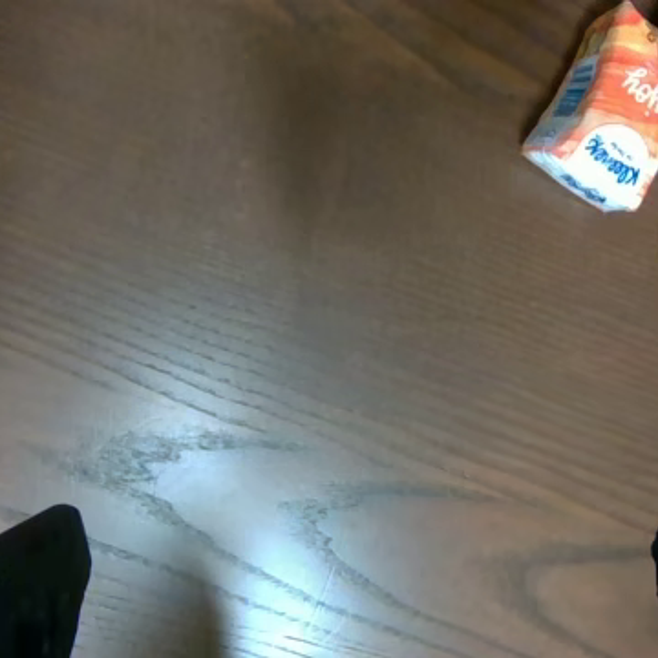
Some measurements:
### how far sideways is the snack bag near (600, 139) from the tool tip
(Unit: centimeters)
Something like 9.8 centimeters right.

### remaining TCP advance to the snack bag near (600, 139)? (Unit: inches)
7.3 inches.

